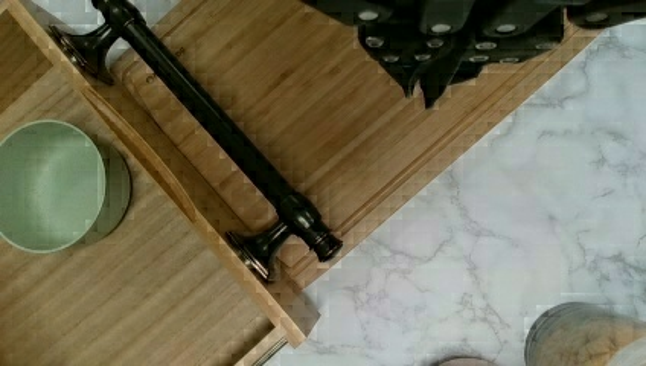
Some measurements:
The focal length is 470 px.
Can you tell me which is farther away, the cutting board @ (320, 115) or the spot at (262, 168)? Tell me briefly. Farther: the cutting board @ (320, 115)
I'd like the distance from the camera to the spot at (54, 156). Tell me briefly. The camera is 44.2 cm from the spot at (54, 156).
Please report the distance between the lens and the open drawer @ (153, 304). Tell me briefly. 44.8 cm, roughly.
Tell me the distance from the viewpoint to the spot at (246, 310). Tell me briefly. Estimated at 43.8 cm.
Along the viewing direction, how far away is the spot at (617, 109)? Tell me briefly. Its depth is about 44.9 cm.
Less than 100 cm from the camera: is that where the spot at (140, 191) is? Yep
Judging from the image, how far is the open drawer @ (153, 304) from the spot at (433, 110)? Tell me briefly. About 32.4 cm.
Estimate the distance between the camera and the spot at (395, 180). Tell me briefly. 44.5 cm or so.
